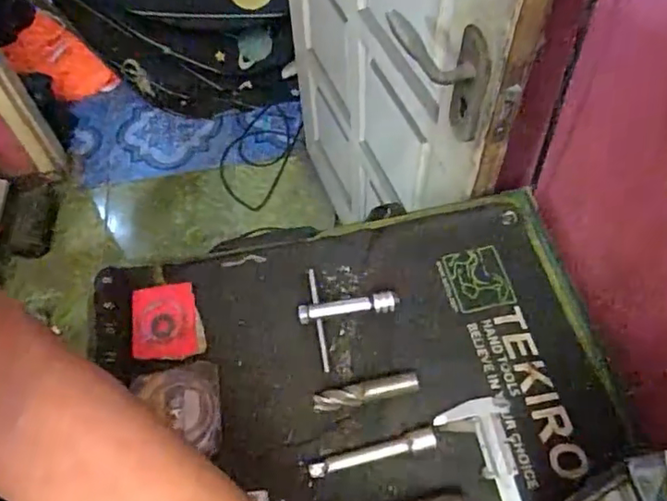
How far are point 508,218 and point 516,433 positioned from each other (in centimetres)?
24.9

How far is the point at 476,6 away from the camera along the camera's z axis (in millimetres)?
585

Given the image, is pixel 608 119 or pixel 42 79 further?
pixel 42 79

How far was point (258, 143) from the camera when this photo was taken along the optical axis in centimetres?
176.8

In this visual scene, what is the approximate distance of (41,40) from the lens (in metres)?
1.991

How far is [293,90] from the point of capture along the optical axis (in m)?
1.723

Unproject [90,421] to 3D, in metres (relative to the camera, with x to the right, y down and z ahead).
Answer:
(-0.143, 0.100, 0.336)

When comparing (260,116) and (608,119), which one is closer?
(608,119)

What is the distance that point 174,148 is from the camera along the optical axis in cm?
176.1

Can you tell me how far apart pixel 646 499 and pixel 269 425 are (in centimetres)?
33.8

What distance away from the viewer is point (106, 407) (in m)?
0.347

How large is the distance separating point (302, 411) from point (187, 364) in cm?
13.2

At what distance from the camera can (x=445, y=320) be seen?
2.050 ft

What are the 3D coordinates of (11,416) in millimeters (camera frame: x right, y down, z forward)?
(-174, 89, 307)

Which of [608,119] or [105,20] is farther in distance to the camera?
[105,20]

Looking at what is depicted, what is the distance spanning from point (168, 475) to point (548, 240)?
51.4 cm

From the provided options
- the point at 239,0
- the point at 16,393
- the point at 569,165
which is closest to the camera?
the point at 16,393

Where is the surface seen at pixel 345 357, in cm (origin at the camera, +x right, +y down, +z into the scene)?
(1.2, 11.1, 60.9)

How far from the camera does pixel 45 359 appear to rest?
1.078 feet

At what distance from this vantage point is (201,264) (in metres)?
0.660

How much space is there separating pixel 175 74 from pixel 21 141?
52.8 centimetres

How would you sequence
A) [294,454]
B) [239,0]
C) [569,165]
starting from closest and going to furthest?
[294,454]
[569,165]
[239,0]

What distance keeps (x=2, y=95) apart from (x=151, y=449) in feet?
4.436
